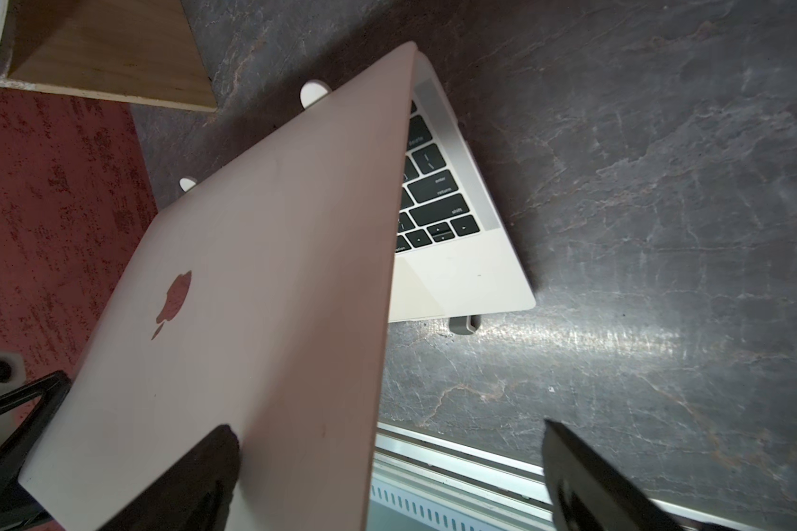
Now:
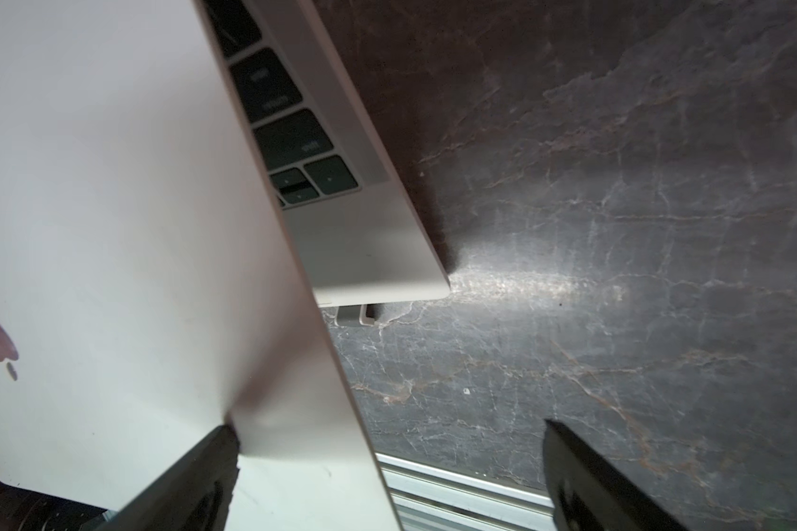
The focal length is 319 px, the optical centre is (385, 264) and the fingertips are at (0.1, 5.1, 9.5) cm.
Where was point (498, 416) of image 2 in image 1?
[580, 412]
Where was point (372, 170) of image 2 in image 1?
[490, 222]
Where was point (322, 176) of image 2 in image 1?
[459, 226]
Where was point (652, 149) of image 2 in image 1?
[678, 203]
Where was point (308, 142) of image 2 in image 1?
[455, 208]
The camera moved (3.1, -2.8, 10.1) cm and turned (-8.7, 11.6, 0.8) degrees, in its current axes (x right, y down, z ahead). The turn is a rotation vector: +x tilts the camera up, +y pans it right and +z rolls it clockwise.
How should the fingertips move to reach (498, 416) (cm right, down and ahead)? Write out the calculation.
In image 1: (580, 412)
Lens distortion: small
With the camera's turn undone = (580, 412) rotated by (8.7, -11.6, -0.8) degrees = (494, 344)
Shift in y = 344 − 416 = -72 px
Pixels from centre = 344 − 264 = 80 px
Depth = (focal length × move down − pixels from centre × move ahead) ÷ shift = (319 × (-2.8) − 80 × 10.1) ÷ (-72) = (-893.2 − 808) ÷ (-72) = -1701.2 ÷ (-72) = 23.6 cm
Right of the camera ≈ 8.4 cm
Down from the camera ≈ 10.5 cm
From the fingertips = (right, down, depth) − fingertips = (8.4, 10.5, 23.6) − (0.1, 5.1, 9.5) = (8.3, 5.4, 14.1) cm
Between the fingers? no
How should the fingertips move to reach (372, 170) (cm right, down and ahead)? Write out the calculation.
In image 1: (490, 222)
Lens distortion: small
With the camera's turn undone = (490, 222) rotated by (8.7, -11.6, -0.8) degrees = (423, 173)
Shift in x = 423 − 372 = 51 px
Pixels from centre = 423 − 385 = 38 px
Depth = (focal length × move right − pixels from centre × move ahead) ÷ shift = (319 × 3.1 − 38 × 10.1) ÷ 51 = (988.9 − 383.8) ÷ 51 = 605.1 ÷ 51 = 11.9 cm
Right of the camera ≈ -0.5 cm
Down from the camera ≈ -3.3 cm
From the fingertips = (right, down, depth) − fingertips = (-0.5, -3.3, 11.9) − (0.1, 5.1, 9.5) = (-0.6, -8.4, 2.4) cm
Between the fingers? no
